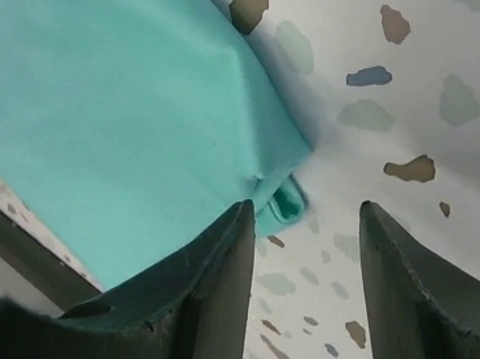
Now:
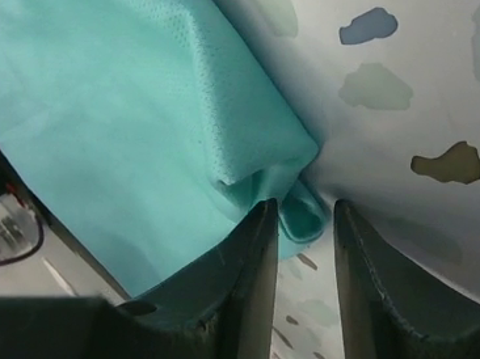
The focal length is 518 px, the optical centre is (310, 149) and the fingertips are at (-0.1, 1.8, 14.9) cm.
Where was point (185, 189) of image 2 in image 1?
[186, 183]
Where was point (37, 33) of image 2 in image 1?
[60, 44]
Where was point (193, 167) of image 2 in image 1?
[201, 165]
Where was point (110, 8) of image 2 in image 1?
[158, 39]
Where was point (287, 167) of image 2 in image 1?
[288, 167]
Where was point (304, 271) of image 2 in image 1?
[270, 249]
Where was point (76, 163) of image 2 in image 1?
[62, 153]
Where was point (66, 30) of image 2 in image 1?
[94, 43]
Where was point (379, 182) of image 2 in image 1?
[355, 179]
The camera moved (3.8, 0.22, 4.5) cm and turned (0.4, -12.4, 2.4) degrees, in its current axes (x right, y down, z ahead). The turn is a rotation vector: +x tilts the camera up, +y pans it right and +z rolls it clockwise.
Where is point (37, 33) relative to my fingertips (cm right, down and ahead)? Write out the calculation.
Match in image 1: (60, 44)
Lens distortion: small
Corrected for the turn = (60, 44) rotated by (-0.4, 12.4, -2.4) degrees = (183, 63)
Shift in x = 183 - 37 = 146 px
Pixels from centre = 183 - 310 = -127 px
Depth = (focal length * move right - pixels from centre * move ahead) / shift = (518 * 3.8 - (-127) * 4.5) / 146 = (1968.4 - (-571.5)) / 146 = 2539.9 / 146 = 17.4 cm
Right of the camera ≈ -9.3 cm
Down from the camera ≈ -4.0 cm
Offset = (right, down, depth) - fingertips = (-9.3, -4.0, 17.4) - (-0.1, 1.8, 14.9) = (-9.2, -5.8, 2.5) cm
Between the fingers? no
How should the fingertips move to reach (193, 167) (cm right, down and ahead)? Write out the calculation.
Match in image 1: (201, 165)
Lens distortion: small
Corrected for the turn = (201, 165) rotated by (-0.4, 12.4, -2.4) degrees = (315, 170)
Shift in x = 315 - 193 = 122 px
Pixels from centre = 315 - 310 = 5 px
Depth = (focal length * move right - pixels from centre * move ahead) / shift = (518 * 3.8 - 5 * 4.5) / 122 = (1968.4 - 22.5) / 122 = 1945.9 / 122 = 16.0 cm
Right of the camera = (x - centre x) * depth / focal length = (193 - 310) * 16.0 / 518 = -3.6 cm
Down from the camera = (y - centre y) * depth / focal length = (167 - 149) * 16.0 / 518 = 0.6 cm
Offset = (right, down, depth) - fingertips = (-3.6, 0.6, 16.0) - (-0.1, 1.8, 14.9) = (-3.5, -1.2, 1.1) cm
Between the fingers? no
